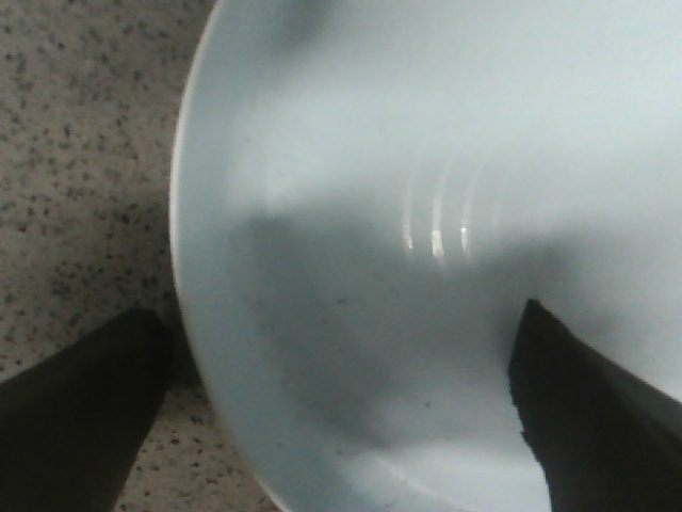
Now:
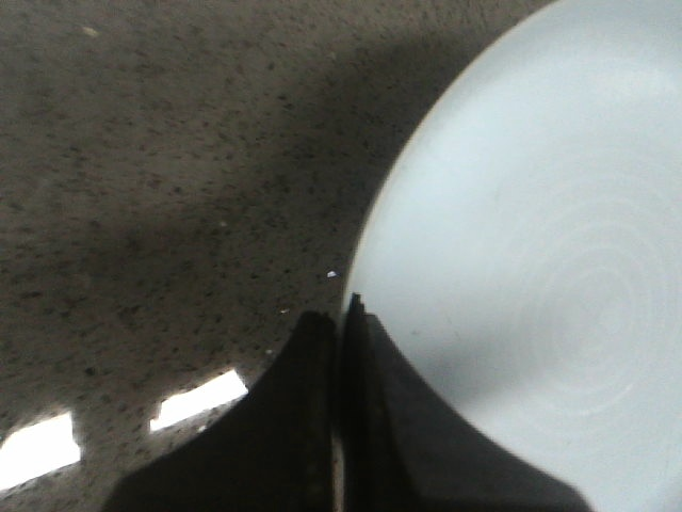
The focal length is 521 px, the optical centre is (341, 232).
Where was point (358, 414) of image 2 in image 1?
on the gripper
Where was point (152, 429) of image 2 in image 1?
out of view
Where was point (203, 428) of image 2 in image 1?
out of view
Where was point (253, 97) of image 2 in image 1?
out of view
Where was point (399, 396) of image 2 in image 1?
on the gripper
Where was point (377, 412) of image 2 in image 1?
on the gripper
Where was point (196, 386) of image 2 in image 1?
out of view
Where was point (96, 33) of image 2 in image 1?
out of view
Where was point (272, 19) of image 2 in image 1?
out of view
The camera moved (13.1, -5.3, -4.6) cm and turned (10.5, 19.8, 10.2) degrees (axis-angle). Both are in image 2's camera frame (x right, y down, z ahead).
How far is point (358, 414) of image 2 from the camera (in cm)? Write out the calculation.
In image 1: it moves with the camera, so can't triangulate
Estimated depth ≈ 8.9 cm
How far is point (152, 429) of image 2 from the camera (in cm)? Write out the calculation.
In image 1: out of view, so can't triangulate
Estimated depth ≈ 19.4 cm
